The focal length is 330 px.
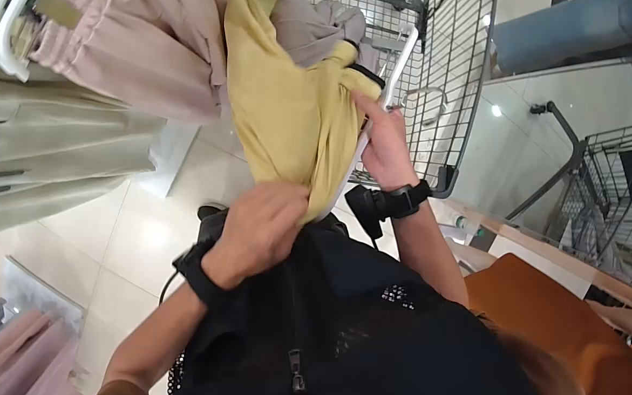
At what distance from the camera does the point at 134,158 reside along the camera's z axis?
1.09 metres

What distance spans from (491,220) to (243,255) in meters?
1.43

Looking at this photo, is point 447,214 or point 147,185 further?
point 447,214

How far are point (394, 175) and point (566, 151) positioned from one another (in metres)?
1.73

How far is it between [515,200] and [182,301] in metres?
1.64

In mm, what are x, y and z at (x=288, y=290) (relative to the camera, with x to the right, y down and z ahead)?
(-27, 97, 338)

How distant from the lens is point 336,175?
376mm

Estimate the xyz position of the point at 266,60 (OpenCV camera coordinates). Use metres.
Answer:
(-0.055, -0.158, 0.359)

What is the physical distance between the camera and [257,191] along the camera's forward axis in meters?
0.35

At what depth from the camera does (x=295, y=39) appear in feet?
1.62

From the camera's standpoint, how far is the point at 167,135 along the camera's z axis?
1236mm

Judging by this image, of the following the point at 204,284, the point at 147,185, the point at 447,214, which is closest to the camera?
the point at 204,284

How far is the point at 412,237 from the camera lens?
39.8cm

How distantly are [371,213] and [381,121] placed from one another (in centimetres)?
11.5

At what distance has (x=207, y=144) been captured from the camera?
1288 mm

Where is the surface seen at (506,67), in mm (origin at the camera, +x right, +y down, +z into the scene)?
(926, -577, 1297)

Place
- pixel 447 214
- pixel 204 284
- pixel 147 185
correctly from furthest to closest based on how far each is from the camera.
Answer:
pixel 447 214
pixel 147 185
pixel 204 284

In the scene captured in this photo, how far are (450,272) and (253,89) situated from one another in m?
0.34

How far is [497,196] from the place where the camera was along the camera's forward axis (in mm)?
1463

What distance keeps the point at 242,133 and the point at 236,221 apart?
13.1 cm

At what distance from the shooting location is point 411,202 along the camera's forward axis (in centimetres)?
39.1
